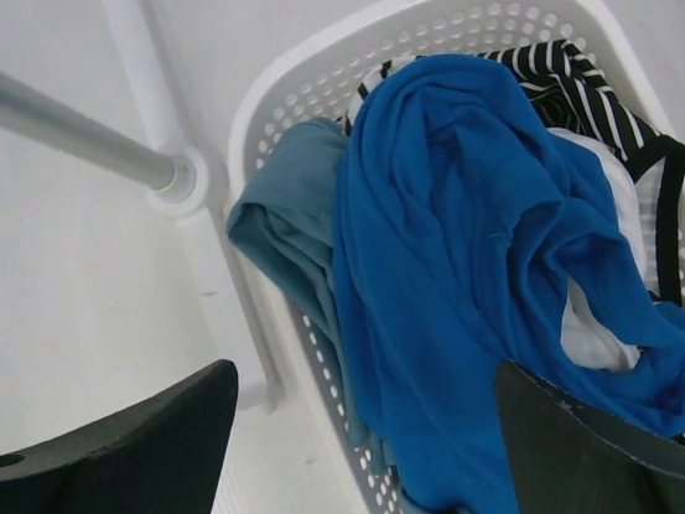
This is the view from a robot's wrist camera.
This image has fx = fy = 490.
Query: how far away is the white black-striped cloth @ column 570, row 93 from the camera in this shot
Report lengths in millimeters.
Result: 267 millimetres
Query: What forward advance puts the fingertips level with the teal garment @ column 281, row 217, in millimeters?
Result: 139 millimetres
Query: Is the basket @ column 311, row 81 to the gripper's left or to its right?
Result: left
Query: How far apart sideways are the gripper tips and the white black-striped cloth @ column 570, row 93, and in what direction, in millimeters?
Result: right 112 millimetres
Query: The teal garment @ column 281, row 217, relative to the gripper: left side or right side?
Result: left
